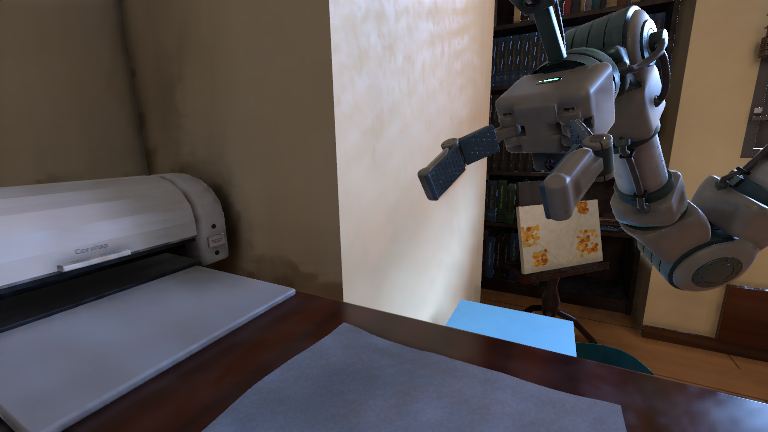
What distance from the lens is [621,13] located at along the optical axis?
0.911 ft

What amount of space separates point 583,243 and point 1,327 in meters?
1.690

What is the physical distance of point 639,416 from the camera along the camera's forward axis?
0.664 ft

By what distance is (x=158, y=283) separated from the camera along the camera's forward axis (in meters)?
0.395

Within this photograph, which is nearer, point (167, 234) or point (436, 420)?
point (436, 420)

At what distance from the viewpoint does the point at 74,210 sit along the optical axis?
0.347 meters

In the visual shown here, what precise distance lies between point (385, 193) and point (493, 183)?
159.4cm

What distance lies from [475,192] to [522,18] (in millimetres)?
1196

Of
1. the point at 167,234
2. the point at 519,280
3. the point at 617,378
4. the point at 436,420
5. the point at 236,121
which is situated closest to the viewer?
the point at 436,420

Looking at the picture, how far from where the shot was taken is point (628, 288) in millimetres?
1772

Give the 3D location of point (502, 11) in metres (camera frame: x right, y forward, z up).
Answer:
(0.729, 2.010, 1.259)

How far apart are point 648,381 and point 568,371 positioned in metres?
0.052

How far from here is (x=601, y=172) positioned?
0.640 feet

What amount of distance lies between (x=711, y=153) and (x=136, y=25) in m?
1.922

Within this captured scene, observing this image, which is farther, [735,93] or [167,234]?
[735,93]

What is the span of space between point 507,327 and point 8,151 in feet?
2.964

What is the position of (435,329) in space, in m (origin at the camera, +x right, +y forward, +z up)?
(0.048, 0.301, -0.105)

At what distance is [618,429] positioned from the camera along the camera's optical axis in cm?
19.2

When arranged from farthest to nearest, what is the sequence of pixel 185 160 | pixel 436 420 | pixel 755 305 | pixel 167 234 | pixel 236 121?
pixel 755 305 > pixel 185 160 > pixel 236 121 > pixel 167 234 > pixel 436 420

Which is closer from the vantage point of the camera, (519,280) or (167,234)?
(167,234)

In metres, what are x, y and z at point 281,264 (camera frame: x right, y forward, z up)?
(-0.153, 0.487, -0.072)

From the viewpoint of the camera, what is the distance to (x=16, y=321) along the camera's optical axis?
0.305m

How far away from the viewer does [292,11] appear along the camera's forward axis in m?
0.392
